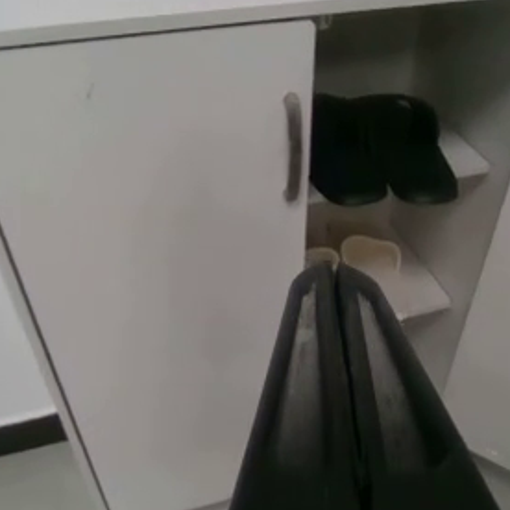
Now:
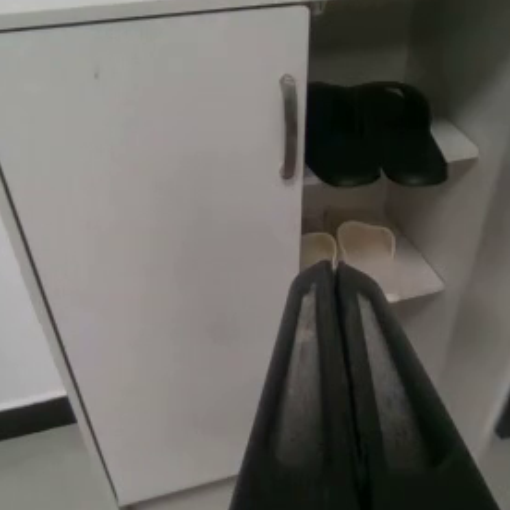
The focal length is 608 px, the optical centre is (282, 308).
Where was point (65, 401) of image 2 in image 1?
[55, 418]
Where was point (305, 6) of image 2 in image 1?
[311, 21]
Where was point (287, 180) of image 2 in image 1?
[291, 201]
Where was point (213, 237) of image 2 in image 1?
[213, 259]
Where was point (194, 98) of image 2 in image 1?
[193, 117]
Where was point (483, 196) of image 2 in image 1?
[493, 213]
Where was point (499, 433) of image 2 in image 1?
out of view
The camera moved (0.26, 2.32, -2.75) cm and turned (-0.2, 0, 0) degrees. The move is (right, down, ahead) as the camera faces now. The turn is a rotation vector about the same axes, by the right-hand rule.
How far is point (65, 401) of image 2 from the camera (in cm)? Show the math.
Same point in image 1: (55, 418)
Lens distortion: small
Without the rotation = (55, 418) rotated by (0.2, 0, 0) degrees = (55, 416)
Shift in y = 416 - 401 = 15 px
Pixels from centre = 416 - 308 = 108 px
Depth = (focal length * move down - pixels from centre * move ahead) / shift = (608 * 2.32 - 108 * (-2.75)) / 15 = (1410.56 - (-297)) / 15 = 1707.56 / 15 = 113.8 cm
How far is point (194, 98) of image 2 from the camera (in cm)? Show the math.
Same point in image 1: (193, 117)
Lens distortion: small
Without the rotation = (193, 117) rotated by (0.2, 0, 0) degrees = (193, 115)
Shift in y = 115 - 98 = 17 px
Pixels from centre = 115 - 308 = -193 px
Depth = (focal length * move down - pixels from centre * move ahead) / shift = (608 * 2.32 - (-193) * (-2.75)) / 17 = (1410.56 - 530.75) / 17 = 879.81 / 17 = 51.8 cm
